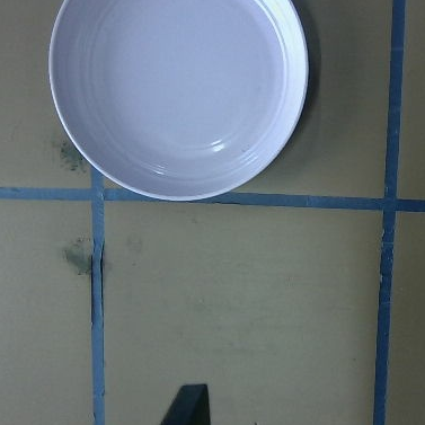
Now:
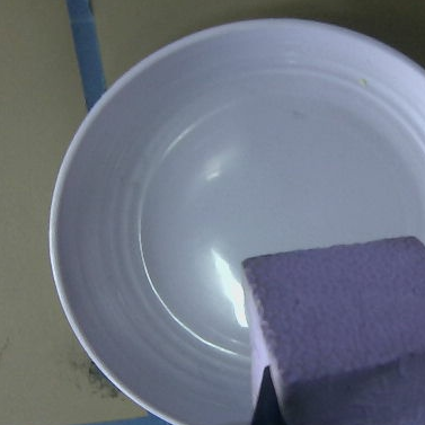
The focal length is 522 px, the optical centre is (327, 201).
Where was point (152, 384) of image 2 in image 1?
[92, 147]
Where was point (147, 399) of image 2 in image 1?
[86, 152]
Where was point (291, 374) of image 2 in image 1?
moved
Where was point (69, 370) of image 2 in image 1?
[49, 147]
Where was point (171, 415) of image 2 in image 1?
[99, 166]
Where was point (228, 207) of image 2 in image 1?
[155, 48]
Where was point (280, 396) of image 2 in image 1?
on the gripper
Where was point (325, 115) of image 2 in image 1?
out of view
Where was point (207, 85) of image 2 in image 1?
out of view
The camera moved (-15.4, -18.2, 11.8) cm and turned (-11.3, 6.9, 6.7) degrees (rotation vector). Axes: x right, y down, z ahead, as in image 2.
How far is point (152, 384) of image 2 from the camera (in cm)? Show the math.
Match in image 1: (92, 147)
Lens distortion: small
Without the rotation = (92, 147) rotated by (11.3, -6.9, -6.7) degrees = (-11, 67)
Parallax in y = 67 − 384 = -317 px
Pixels from centre = 67 − 201 = -134 px
Depth = (focal length × move down − pixels from centre × move ahead) ÷ parallax = (522 × (-18.2) − (-134) × 11.8) ÷ (-317) = (-9500.4 − (-1581.2)) ÷ (-317) = -7919.2 ÷ (-317) = 25.0 cm
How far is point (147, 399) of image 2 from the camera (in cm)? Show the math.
Match in image 1: (86, 152)
Lens distortion: small
Without the rotation = (86, 152) rotated by (11.3, -6.9, -6.7) degrees = (-17, 74)
Parallax in y = 74 − 399 = -325 px
Pixels from centre = 74 − 201 = -127 px
Depth = (focal length × move down − pixels from centre × move ahead) ÷ parallax = (522 × (-18.2) − (-127) × 11.8) ÷ (-325) = (-9500.4 − (-1498.6)) ÷ (-325) = -8001.8 ÷ (-325) = 24.6 cm
